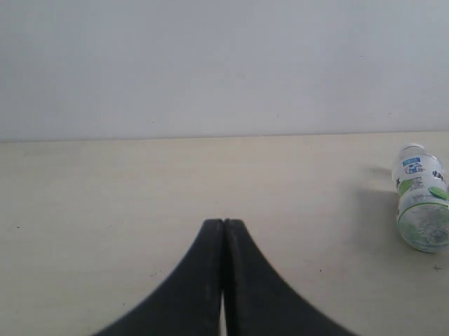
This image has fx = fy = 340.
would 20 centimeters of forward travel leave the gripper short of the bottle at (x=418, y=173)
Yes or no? Yes
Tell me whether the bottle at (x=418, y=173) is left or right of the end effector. right
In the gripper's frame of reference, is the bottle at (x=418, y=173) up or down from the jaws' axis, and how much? 12.2 centimeters down
